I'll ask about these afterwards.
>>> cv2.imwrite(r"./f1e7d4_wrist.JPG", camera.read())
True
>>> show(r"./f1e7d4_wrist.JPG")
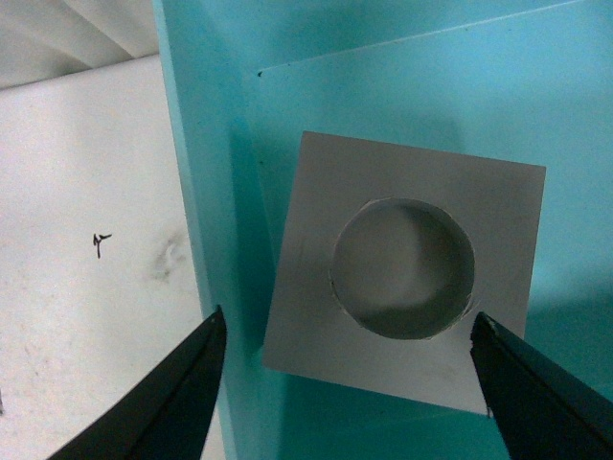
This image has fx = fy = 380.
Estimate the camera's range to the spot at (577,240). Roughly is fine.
About 0.21 m.
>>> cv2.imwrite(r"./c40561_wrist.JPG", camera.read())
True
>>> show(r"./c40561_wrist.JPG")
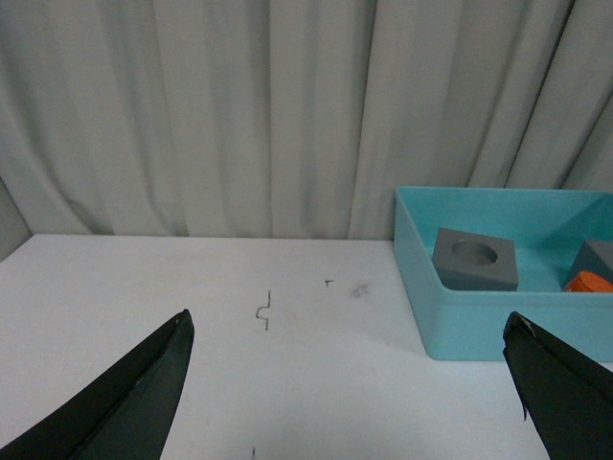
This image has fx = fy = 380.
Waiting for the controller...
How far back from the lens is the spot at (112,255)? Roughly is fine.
About 0.57 m.
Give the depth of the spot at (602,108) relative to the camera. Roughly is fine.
About 0.49 m.
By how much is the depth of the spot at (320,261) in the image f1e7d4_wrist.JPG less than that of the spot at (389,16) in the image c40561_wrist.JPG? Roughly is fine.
0.28 m.
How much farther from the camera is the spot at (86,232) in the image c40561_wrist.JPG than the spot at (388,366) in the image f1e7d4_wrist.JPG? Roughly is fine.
0.48 m.
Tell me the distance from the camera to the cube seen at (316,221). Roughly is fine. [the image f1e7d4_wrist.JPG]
About 0.14 m.
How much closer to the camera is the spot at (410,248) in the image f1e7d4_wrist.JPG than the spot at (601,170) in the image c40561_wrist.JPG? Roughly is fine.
0.39 m.
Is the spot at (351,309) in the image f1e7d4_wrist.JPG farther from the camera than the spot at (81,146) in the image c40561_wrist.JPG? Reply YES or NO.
NO.
